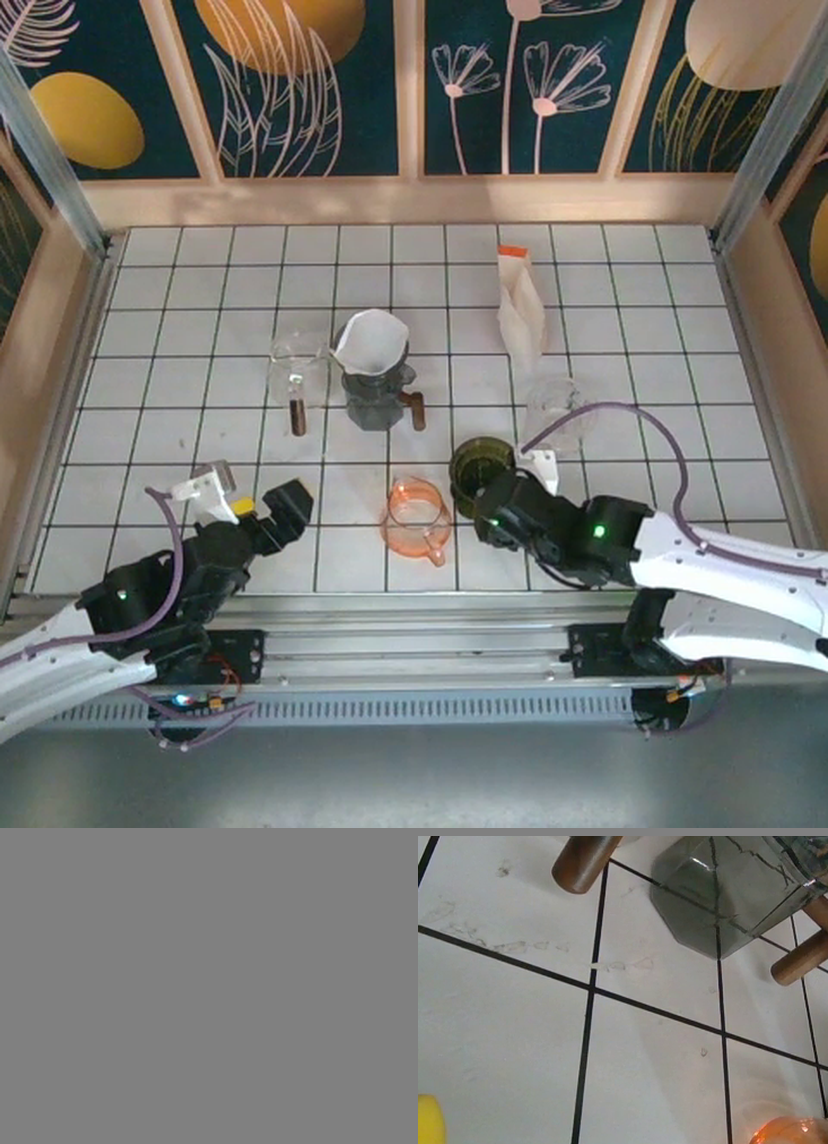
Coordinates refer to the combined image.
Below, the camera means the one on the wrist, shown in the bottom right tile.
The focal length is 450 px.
Q1. Quick one: depth of the point at <643, 996> in m?
A1. 0.270

Q2. Tell me the distance from the viewpoint to the point at <569, 957>. In m, please.
A2. 0.251

Q3. what's the real distance the point at <709, 1099> to the point at <527, 931>
In m, please.
A3. 0.143

